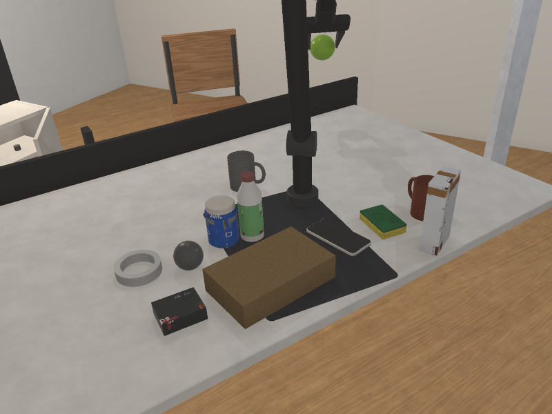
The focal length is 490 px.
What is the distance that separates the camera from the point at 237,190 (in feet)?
4.607

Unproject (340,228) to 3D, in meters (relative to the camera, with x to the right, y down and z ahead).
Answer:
(0.158, 0.053, 1.211)

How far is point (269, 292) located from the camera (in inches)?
37.33

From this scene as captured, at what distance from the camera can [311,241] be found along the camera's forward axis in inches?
42.64

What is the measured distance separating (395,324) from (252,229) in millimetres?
1042

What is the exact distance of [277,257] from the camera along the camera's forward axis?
1.039m

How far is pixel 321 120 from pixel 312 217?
0.670m

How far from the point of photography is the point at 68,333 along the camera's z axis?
0.958m

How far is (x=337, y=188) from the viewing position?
1400 millimetres

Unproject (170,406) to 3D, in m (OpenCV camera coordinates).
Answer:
(-0.179, 0.337, 0.833)

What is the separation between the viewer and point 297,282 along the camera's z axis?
99.0cm

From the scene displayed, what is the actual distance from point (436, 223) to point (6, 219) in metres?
1.105

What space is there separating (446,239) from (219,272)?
53.8 cm

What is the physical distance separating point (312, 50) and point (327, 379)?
3.711ft

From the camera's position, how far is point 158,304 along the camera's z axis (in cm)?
97.1

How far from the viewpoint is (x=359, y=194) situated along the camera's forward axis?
4.478 feet

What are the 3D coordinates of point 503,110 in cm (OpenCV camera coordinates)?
(109.7, -46.4, 238.0)

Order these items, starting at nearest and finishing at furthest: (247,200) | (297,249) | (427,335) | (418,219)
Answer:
(297,249), (247,200), (418,219), (427,335)

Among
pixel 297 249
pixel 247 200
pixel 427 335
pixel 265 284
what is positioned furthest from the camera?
pixel 427 335

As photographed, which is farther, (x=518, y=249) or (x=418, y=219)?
(x=518, y=249)

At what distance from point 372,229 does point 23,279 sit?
81.7cm

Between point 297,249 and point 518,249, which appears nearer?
point 297,249

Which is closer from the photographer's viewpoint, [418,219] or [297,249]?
[297,249]
